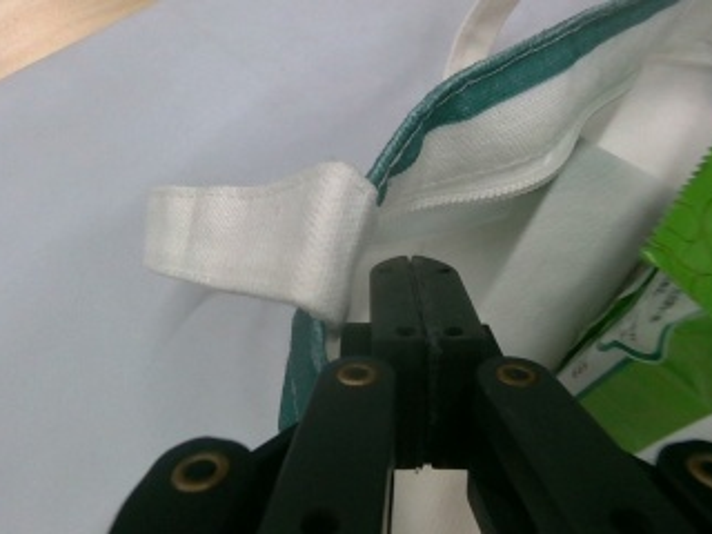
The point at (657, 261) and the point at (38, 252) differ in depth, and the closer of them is the point at (657, 261).
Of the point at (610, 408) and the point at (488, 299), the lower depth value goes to the point at (610, 408).
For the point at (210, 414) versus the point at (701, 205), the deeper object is the point at (210, 414).
